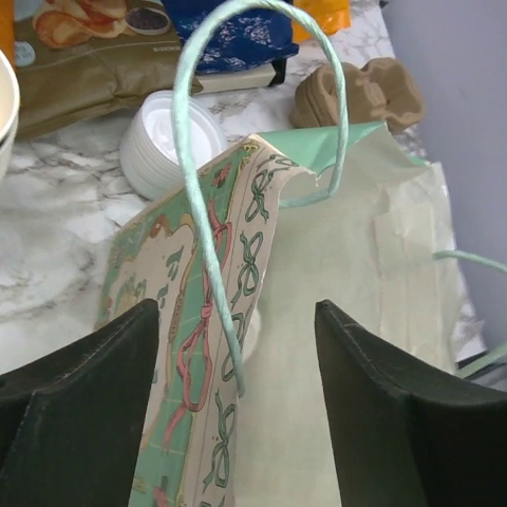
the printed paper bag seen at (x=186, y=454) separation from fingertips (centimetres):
6.0
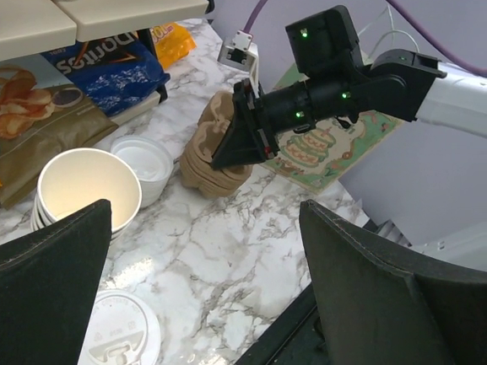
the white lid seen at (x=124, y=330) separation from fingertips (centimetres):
20.9
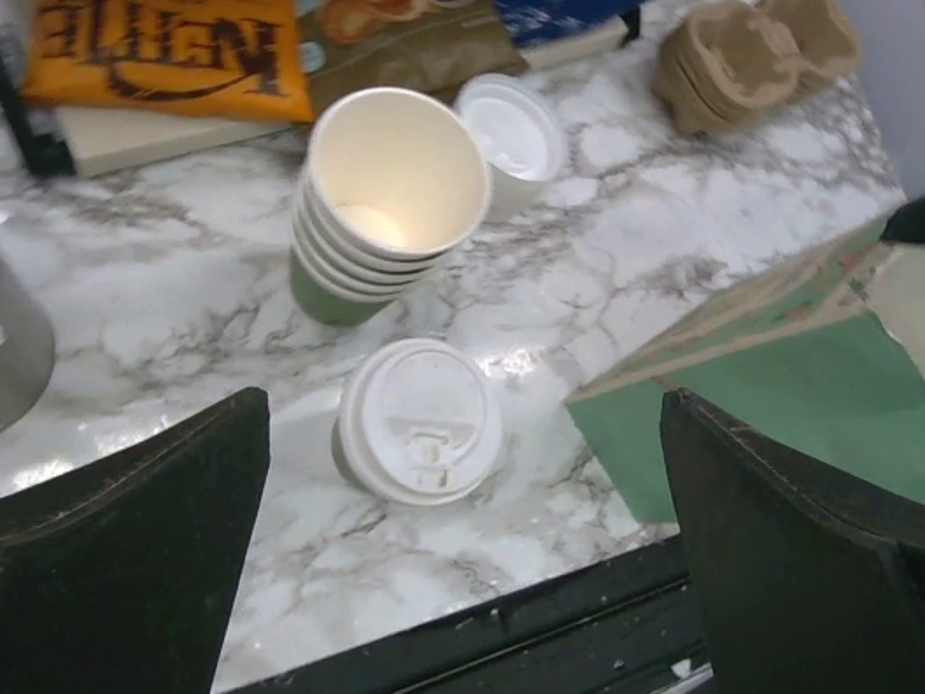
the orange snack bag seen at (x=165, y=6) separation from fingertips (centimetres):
39.6
